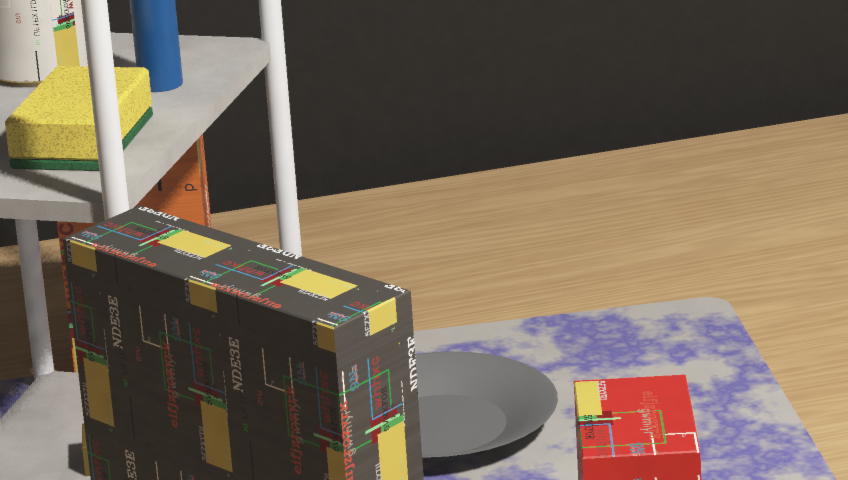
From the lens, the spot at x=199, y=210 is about 2.07 metres away.
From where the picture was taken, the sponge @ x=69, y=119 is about 1.75 metres away.
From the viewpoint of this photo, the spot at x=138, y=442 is 1.59 metres away.
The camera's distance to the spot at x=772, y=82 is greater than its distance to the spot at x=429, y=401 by 0.47 metres.
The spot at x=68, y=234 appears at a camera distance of 2.07 metres.
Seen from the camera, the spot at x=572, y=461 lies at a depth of 1.95 metres.
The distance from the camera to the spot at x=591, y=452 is 1.60 metres.
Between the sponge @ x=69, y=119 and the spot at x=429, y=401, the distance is 0.39 metres.
